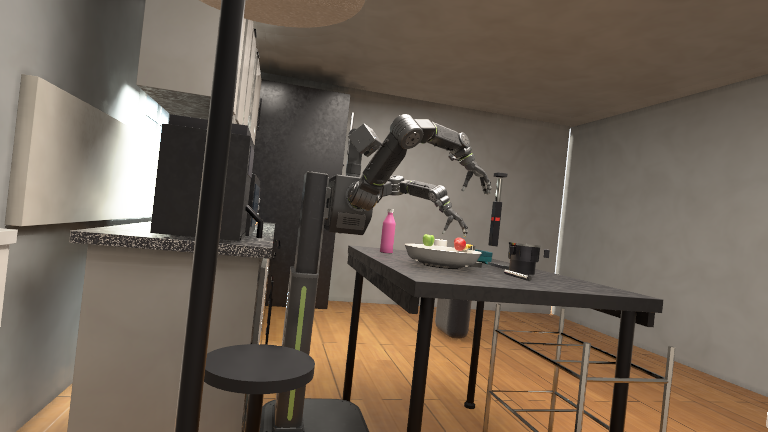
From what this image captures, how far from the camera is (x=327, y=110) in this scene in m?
5.188

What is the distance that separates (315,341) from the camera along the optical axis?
3893 mm

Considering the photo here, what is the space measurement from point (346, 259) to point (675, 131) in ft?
13.349

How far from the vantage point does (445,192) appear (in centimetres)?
208.6

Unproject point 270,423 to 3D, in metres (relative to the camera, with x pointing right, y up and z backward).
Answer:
(-0.466, -0.852, -1.825)

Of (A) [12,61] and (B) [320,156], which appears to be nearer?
(A) [12,61]

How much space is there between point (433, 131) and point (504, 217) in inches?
196.66

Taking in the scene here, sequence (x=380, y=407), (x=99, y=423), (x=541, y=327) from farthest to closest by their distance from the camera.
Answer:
(x=541, y=327) > (x=380, y=407) > (x=99, y=423)

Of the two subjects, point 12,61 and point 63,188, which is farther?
point 63,188

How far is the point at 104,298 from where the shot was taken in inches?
74.17

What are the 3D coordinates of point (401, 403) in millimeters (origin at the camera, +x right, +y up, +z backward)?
(109, -1169, -2770)

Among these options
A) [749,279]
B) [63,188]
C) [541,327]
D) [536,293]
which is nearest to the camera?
[536,293]

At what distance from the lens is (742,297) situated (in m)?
3.967

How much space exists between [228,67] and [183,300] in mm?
1539

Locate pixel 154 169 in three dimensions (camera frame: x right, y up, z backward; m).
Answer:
(-1.821, 0.369, -3.527)

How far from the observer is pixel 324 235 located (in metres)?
5.208

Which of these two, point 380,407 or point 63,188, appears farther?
point 380,407

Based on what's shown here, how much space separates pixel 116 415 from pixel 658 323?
16.469 ft

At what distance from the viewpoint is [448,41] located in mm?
3998

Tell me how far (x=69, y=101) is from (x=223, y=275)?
107.4 centimetres

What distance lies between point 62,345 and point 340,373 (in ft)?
5.502

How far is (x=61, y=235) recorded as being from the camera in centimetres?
223.3

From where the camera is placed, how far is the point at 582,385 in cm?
144.6
